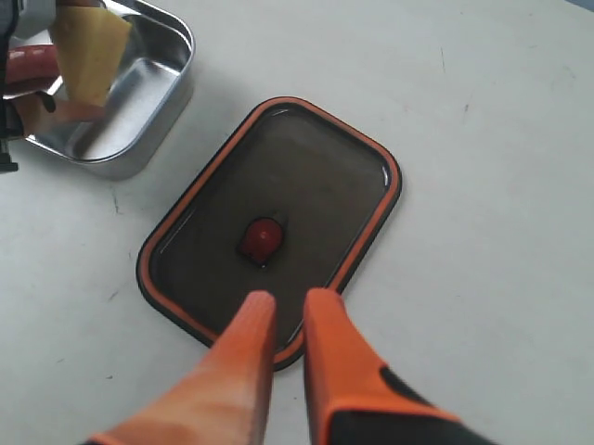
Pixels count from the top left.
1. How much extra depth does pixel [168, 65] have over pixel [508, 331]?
approximately 65 mm
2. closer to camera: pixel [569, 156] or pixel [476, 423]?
pixel [476, 423]
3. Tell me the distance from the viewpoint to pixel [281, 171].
approximately 411 mm
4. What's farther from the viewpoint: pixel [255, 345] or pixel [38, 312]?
pixel [38, 312]
